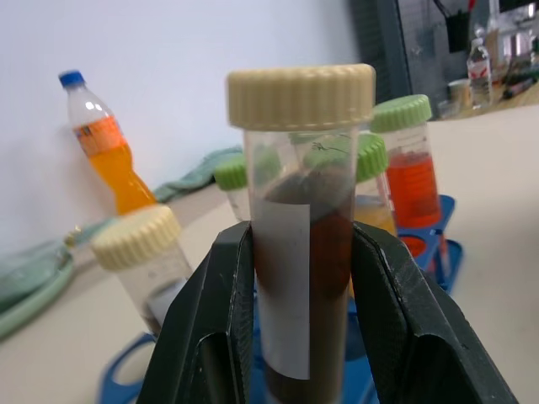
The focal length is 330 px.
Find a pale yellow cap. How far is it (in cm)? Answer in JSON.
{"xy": [317, 97], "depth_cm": 6.6}
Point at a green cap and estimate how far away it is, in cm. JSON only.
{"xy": [373, 163], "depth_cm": 13.4}
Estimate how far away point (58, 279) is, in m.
0.383
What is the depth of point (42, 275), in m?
0.368
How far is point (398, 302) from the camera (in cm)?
6.2
